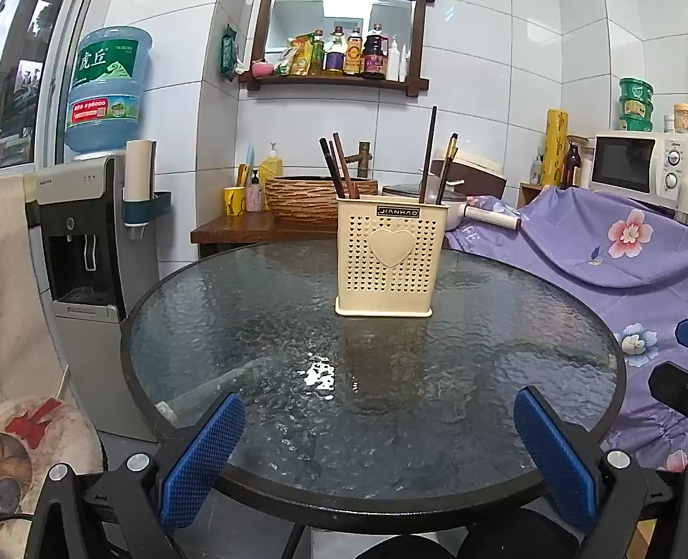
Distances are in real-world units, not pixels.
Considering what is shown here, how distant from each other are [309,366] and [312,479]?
5.75 inches

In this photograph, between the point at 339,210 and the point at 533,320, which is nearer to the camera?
the point at 339,210

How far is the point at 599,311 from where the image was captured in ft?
2.23

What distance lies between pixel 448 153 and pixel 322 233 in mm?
562

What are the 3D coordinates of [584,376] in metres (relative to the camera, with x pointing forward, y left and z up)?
(0.307, -0.280, -0.113)

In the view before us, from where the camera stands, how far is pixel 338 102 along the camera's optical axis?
1.26 meters

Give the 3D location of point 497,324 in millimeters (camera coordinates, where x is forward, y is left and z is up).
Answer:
(442, -220, -64)

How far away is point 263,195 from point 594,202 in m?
1.20

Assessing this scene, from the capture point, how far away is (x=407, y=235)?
41.2 centimetres

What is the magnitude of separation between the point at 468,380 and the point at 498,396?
39 mm

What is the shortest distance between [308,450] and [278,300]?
11.50 inches

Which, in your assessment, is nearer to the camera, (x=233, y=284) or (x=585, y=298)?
(x=233, y=284)

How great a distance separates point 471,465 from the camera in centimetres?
21.0

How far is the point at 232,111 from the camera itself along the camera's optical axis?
120.1 cm

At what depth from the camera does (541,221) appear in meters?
0.98

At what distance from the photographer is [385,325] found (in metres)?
0.43

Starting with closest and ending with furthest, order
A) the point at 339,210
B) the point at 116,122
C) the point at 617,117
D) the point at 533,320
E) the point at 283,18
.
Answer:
the point at 339,210
the point at 533,320
the point at 116,122
the point at 617,117
the point at 283,18

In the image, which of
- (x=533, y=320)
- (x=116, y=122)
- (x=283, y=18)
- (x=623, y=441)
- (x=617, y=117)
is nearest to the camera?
(x=533, y=320)

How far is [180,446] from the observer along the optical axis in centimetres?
7.7

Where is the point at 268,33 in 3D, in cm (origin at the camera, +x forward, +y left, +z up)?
(114.6, 36.1, 107.1)

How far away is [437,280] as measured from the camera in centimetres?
60.7

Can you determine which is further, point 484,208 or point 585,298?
point 484,208

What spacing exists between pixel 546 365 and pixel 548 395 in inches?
2.51
